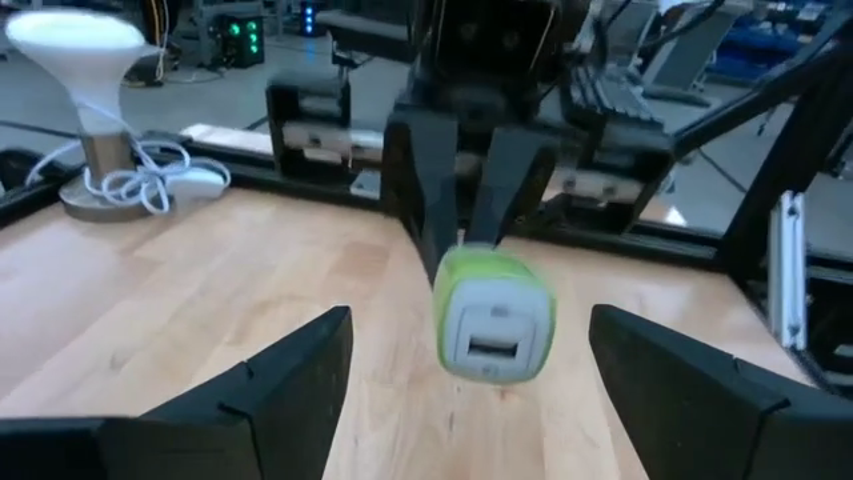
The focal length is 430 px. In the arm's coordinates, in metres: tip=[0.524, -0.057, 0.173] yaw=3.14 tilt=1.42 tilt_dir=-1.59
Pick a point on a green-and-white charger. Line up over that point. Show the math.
Green-and-white charger: pixel (493, 299)
Where the gripper would land: (469, 319)
Gap right in the picture ~ 0.004 m
Gap up in the picture ~ -0.001 m
Picture right, in the arm's axes = (cos(yaw), sin(yaw)) = (cos(3.14), sin(3.14)) = (-1.000, 0.002)
Picture up, in the arm's axes = (-sin(yaw), cos(yaw)) = (-0.002, -1.000)
Move = gap right * picture right + gap up * picture up = 0.004 * (-1.000, 0.002) + (-0.001) * (-0.002, -1.000) = (-0.004, 0.001) m
Goal = tip + move = (0.524, -0.057) + (-0.004, 0.001) = (0.520, -0.056) m
Distance to move = sqrt((-0.004)**2 + 0.001**2) = 0.004 m
Lined up already (within 0.02 m)? 0.004 < 0.02, so yes
